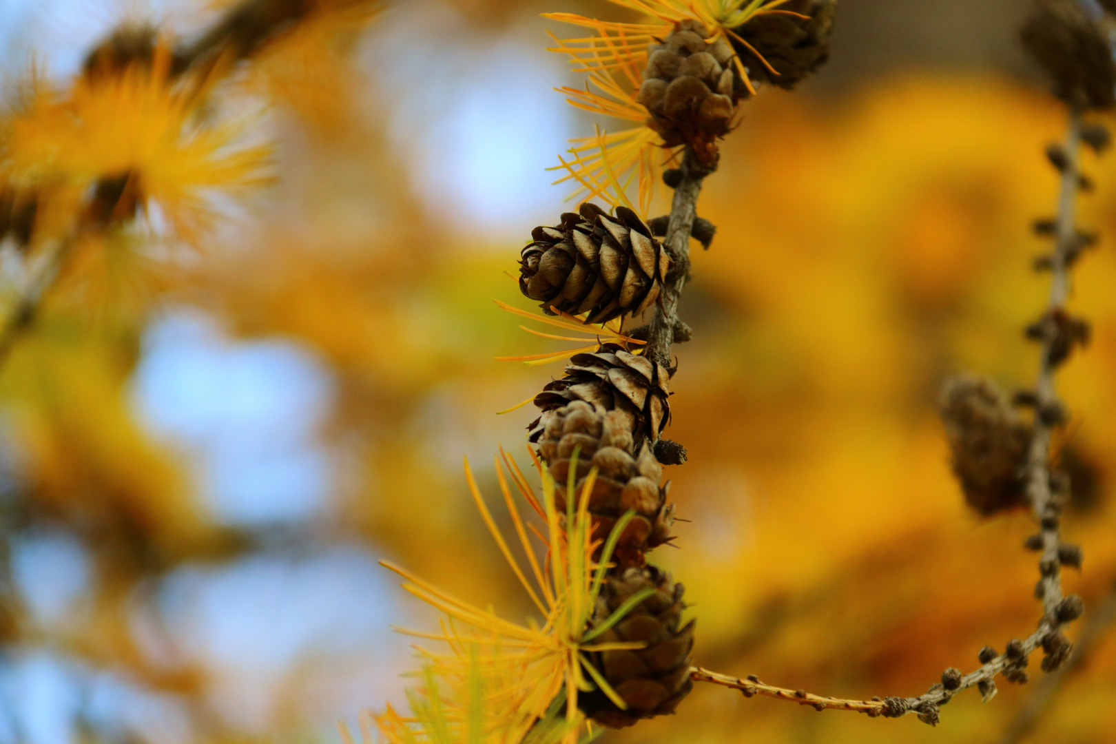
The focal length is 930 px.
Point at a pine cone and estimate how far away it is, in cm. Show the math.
Location: (612, 475)
Edge pixels: (561, 408), (657, 545)
Size in pixels = √((657 - 561)² + (545 - 408)²) = 167 px
Real size ≈ 2.9 cm
Distance = focal length · real size / size in pixels = 930 · 2.9 / 167 = 16.1 cm
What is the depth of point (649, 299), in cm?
17.5
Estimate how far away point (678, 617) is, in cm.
15.7
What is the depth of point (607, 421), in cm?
16.0
